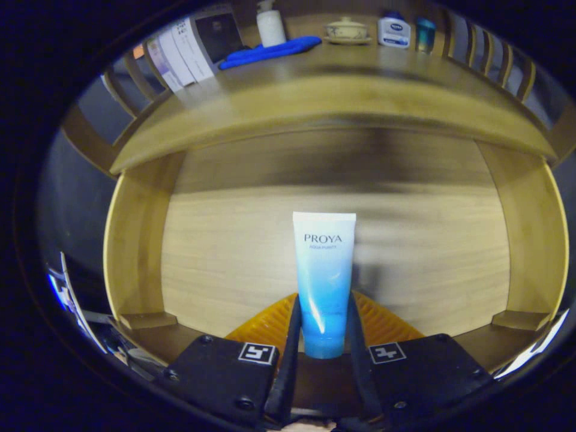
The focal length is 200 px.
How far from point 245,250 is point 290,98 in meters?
0.173

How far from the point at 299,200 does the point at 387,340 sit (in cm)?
17.4

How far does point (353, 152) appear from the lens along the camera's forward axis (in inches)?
8.61

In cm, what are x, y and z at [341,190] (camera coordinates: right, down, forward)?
(5.6, -3.2, 20.4)

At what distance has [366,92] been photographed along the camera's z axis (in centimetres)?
11.4

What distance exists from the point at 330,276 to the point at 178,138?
0.178 m

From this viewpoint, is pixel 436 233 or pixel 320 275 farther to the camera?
pixel 436 233

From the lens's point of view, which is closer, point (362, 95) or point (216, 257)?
point (362, 95)

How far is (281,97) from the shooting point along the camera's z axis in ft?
0.426

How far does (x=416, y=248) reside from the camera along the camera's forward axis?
15.9cm

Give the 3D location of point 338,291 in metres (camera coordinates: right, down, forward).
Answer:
(0.029, 0.053, 0.109)

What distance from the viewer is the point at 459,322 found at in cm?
11.2

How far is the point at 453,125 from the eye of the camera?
0.086 m

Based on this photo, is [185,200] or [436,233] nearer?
[436,233]

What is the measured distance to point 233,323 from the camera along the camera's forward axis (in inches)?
7.00

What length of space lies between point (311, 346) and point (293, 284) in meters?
0.077

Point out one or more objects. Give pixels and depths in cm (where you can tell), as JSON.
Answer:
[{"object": "drawer", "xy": [426, 248], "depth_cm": 15.6}, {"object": "blue cloth", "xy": [271, 51]}, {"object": "small lidded ceramic cup", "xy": [347, 30]}, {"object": "white lotion bottle", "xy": [393, 31]}, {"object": "white pump bottle", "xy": [270, 24]}, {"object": "tube", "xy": [323, 282], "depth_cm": 10.9}]

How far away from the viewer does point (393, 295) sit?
150mm
